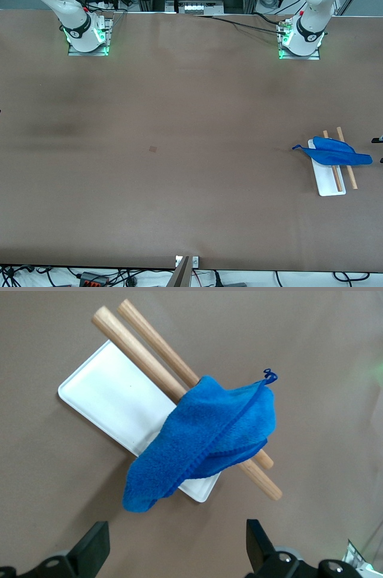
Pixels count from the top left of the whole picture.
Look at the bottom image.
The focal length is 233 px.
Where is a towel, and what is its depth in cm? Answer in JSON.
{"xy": [204, 440], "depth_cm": 17.0}
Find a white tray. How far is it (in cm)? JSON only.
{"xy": [107, 398], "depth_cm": 28.7}
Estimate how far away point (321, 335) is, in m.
0.595
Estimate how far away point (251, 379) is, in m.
0.433
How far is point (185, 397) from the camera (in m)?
0.186
